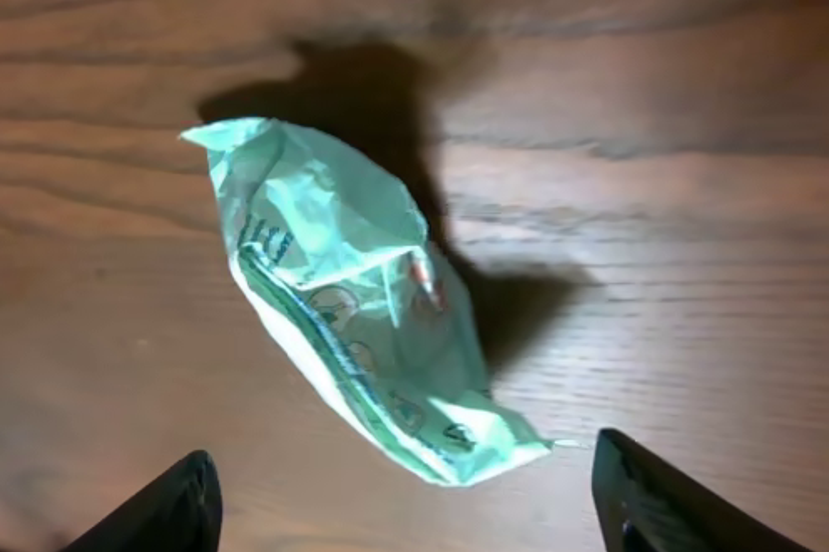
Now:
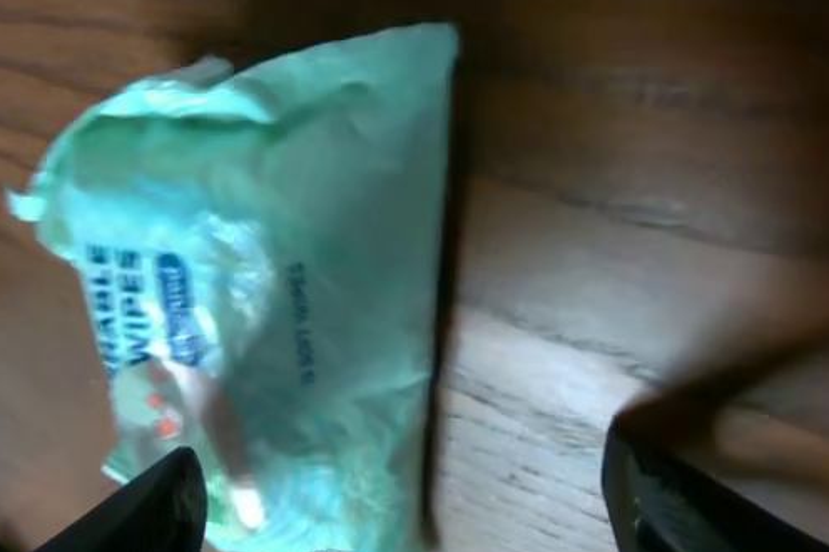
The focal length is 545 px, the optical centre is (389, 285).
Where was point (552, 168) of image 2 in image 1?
[505, 12]
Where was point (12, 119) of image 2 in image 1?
[28, 110]
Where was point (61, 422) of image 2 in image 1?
[110, 399]
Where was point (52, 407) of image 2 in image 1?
[99, 387]
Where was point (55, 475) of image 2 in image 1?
[110, 459]
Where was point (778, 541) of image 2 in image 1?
on the gripper
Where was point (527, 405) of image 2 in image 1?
[523, 210]
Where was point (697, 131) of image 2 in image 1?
out of view
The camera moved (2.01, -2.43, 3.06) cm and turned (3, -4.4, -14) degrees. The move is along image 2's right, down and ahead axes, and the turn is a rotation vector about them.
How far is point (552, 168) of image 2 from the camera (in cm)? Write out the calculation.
Match in image 1: (505, 12)
Lens distortion: small
Without the rotation = (505, 12) rotated by (-3, 4.4, 14) degrees = (606, 81)
Parallax in y = 81 - 168 = -87 px
Pixels from centre = 81 - 285 = -204 px
Depth = (focal length * move down - pixels from centre * move ahead) / parallax = (545 * (-2.43) - (-204) * 3.06) / (-87) = (-1324.35 - (-624.24)) / (-87) = -700.11 / (-87) = 8.0 cm
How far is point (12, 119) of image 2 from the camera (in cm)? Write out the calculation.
Match in image 1: (28, 110)
Lens distortion: small
Without the rotation = (28, 110) rotated by (-3, 4.4, 14) degrees = (136, 76)
Parallax in x = 136 - 12 = 124 px
Pixels from centre = 136 - 389 = -253 px
Depth = (focal length * move right - pixels from centre * move ahead) / parallax = (545 * 2.01 - (-253) * 3.06) / 124 = (1095.45 - (-774.18)) / 124 = 1869.63 / 124 = 15.1 cm
